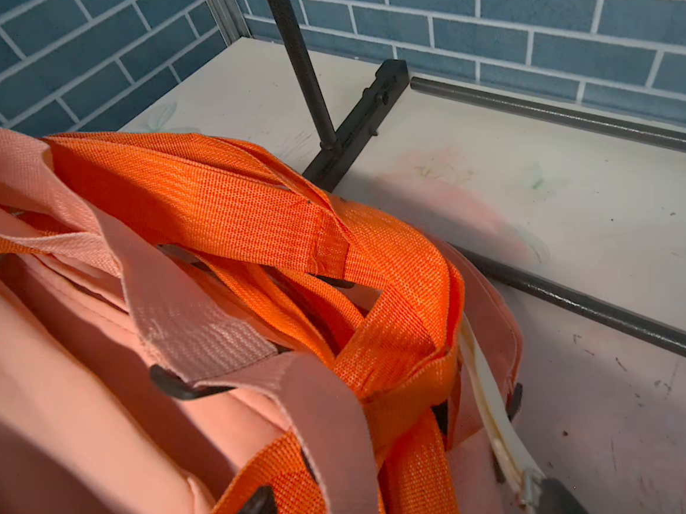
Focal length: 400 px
Does the orange bag seen at column 201, row 194 lie left or right of the jaws?
A. right
B. left
-> B
Give the up/down error between the gripper's forward axis and the orange bag seen at column 201, row 194, measured in the wrist camera view.
A. 1.1in down
B. 1.1in up
-> B
Give me the range from the camera to the orange bag seen at column 201, row 194.
A. 8.2in
B. 12.9in
-> A
